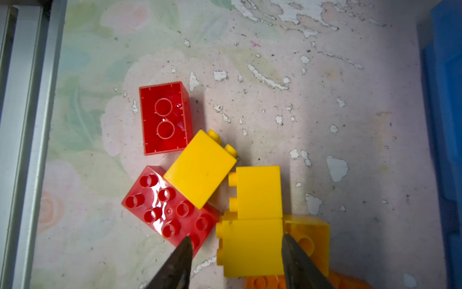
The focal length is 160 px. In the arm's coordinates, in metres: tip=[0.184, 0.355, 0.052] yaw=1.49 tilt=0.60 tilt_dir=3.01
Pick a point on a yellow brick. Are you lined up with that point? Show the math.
Yellow brick: at (250, 247)
Going straight down, the gripper lands at: (232, 234)
Offset right in the image ≈ 0.011 m
Offset up in the image ≈ -0.007 m
Image right, in the arm's axes = (cos(yaw), sin(yaw)) = (cos(1.49), sin(1.49)) = (0.081, 0.997)
Image up, in the arm's axes = (-sin(yaw), cos(yaw)) = (-0.997, 0.081)
Move = offset right * image right + offset up * image up = 0.011 * (0.081, 0.997) + (-0.007) * (-0.997, 0.081) = (0.008, 0.010) m
New position = tip + move = (0.184, 0.355) + (0.008, 0.010) = (0.192, 0.365) m
Distance to move = sqrt(0.008^2 + 0.010^2) = 0.013 m
Lined up (within 0.02 m)? 0.013 < 0.02, so yes
